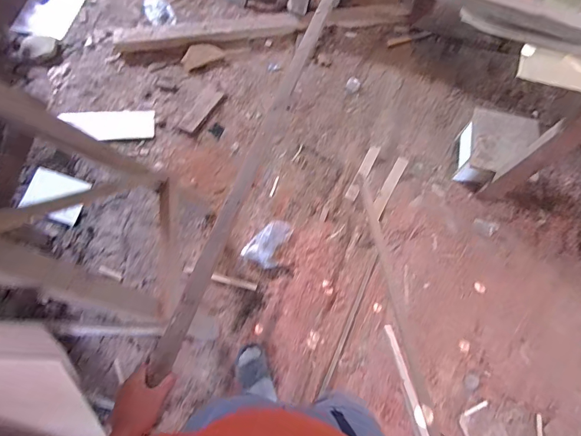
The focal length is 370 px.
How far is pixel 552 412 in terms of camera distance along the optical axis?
1366 millimetres

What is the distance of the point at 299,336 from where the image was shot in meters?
1.45

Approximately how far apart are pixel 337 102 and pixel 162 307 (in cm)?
124.3

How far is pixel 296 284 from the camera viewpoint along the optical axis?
152.3 cm

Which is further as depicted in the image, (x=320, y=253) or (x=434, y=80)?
(x=434, y=80)

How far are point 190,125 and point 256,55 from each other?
491 millimetres

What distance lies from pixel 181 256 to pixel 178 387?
497mm

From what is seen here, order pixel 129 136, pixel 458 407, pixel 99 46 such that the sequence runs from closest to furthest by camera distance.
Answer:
pixel 458 407 → pixel 129 136 → pixel 99 46

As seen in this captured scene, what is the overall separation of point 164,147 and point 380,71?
3.664ft

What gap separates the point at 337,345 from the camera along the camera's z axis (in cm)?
144.8

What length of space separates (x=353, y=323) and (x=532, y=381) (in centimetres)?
68.9

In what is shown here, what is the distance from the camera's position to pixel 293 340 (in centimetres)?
143.8

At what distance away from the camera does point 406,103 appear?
180.2 centimetres

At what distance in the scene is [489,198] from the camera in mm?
1565

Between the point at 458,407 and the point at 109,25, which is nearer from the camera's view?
the point at 458,407

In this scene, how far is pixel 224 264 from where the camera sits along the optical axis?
60.77 inches

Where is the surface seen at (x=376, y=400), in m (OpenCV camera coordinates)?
(0.316, 0.668, 1.365)

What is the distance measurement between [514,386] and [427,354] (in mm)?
338

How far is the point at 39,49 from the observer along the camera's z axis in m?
1.78

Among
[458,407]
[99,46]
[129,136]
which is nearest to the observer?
[458,407]

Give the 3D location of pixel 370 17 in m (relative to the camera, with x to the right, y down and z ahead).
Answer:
(0.424, -1.054, 1.964)

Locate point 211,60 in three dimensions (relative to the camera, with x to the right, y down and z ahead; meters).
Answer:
(-0.398, -0.791, 1.871)

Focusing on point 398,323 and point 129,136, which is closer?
point 398,323
